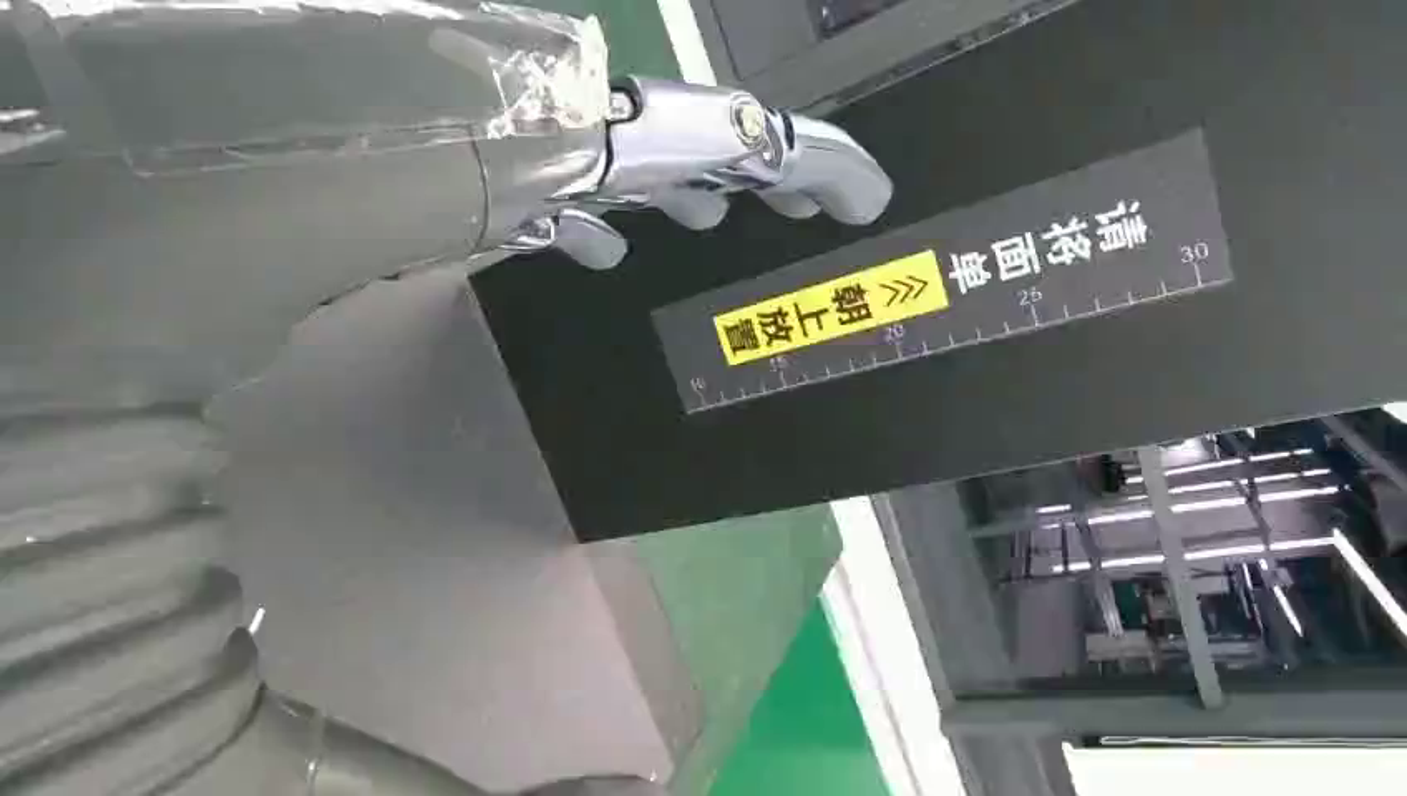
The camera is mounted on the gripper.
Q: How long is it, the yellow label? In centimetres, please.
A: Around 9.3 cm.
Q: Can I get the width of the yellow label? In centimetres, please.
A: Around 2.1 cm.
